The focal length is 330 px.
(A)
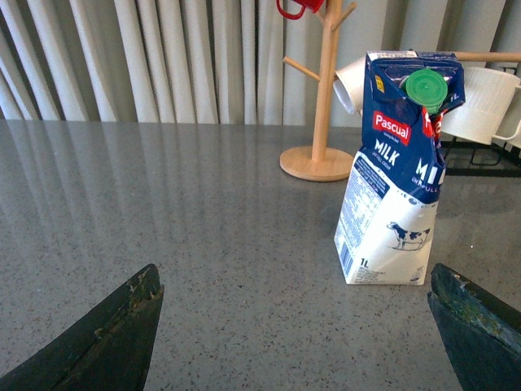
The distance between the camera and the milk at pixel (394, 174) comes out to 0.253 m.
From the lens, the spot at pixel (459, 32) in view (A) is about 0.657 m away.
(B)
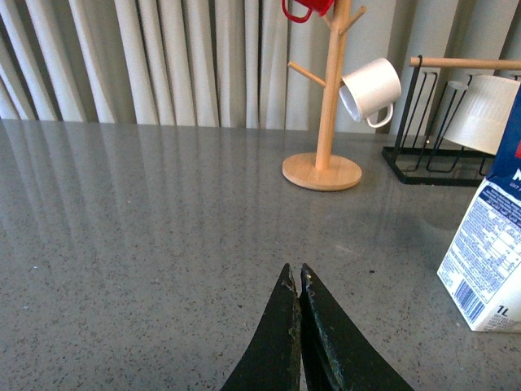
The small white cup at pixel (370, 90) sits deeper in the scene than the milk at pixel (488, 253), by 0.184 m.
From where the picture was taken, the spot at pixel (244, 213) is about 0.423 m away.
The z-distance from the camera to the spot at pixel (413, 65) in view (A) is 0.241 m.
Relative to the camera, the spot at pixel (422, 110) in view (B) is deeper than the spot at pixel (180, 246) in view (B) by 0.309 m.
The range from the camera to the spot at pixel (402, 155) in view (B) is 0.627 m.
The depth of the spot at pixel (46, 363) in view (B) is 0.232 m.
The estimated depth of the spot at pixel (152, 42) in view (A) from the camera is 0.665 m.
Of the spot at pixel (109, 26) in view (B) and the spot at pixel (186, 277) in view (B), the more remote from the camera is the spot at pixel (109, 26) in view (B).
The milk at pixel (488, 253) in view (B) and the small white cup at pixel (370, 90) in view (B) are 0.269 m apart.
